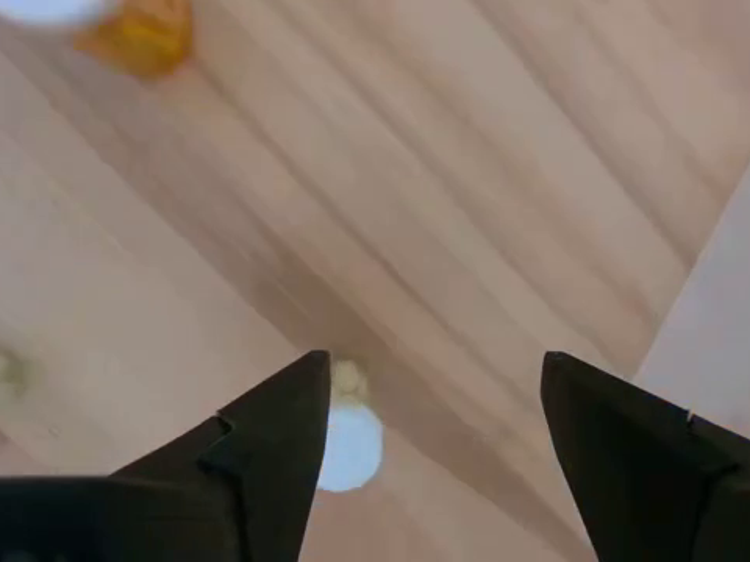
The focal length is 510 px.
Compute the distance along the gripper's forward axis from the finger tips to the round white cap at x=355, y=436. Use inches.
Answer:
1.2
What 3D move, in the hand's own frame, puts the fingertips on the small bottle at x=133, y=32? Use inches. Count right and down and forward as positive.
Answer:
(-3.6, -2.9, 3.0)
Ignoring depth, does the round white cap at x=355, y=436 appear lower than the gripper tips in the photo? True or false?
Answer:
true
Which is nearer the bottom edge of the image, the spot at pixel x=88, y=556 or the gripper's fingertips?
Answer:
the spot at pixel x=88, y=556
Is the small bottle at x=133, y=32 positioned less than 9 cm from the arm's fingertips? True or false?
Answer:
false
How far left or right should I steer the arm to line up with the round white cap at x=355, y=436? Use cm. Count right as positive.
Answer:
-2.2
